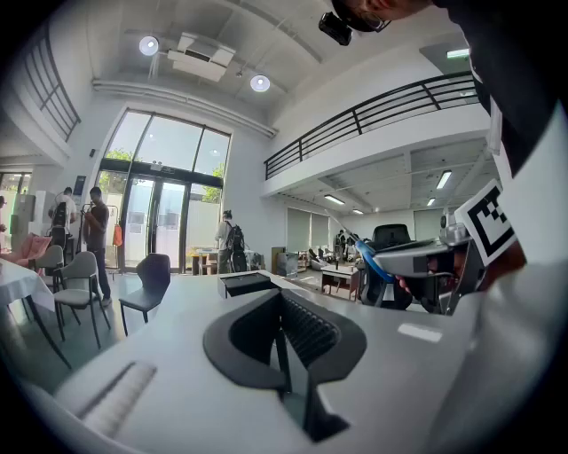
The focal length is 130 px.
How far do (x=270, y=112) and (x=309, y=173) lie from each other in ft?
12.819

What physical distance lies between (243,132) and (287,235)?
3.962 metres

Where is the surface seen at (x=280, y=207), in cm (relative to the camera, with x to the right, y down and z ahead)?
(-6.7, -60.1, 474.3)

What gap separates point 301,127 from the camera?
3.296 meters

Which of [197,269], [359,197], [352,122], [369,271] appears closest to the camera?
[369,271]

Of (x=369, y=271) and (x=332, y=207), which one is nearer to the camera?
(x=369, y=271)

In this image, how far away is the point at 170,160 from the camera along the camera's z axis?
2.702 m

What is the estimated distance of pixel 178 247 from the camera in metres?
2.851

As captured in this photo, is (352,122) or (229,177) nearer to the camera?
(352,122)

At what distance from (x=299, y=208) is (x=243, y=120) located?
12.552ft

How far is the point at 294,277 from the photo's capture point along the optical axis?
4.157m

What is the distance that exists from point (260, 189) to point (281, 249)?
86.35 inches

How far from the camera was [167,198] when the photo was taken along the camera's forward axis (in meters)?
2.705

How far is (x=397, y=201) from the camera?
171.80 inches

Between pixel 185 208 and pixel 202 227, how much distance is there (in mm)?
671

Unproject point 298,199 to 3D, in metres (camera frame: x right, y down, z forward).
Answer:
(0.684, -1.050, 5.376)

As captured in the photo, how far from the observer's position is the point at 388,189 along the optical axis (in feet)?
11.151

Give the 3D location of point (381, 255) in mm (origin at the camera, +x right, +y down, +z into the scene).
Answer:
(130, 41, 150)

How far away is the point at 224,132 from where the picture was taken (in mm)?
3726

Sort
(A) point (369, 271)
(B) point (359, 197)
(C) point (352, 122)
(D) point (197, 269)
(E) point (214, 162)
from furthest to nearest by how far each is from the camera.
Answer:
(B) point (359, 197) → (E) point (214, 162) → (D) point (197, 269) → (C) point (352, 122) → (A) point (369, 271)

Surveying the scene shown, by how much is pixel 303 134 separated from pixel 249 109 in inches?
97.32

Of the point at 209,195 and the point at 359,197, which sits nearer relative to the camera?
the point at 209,195

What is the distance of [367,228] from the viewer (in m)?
5.612
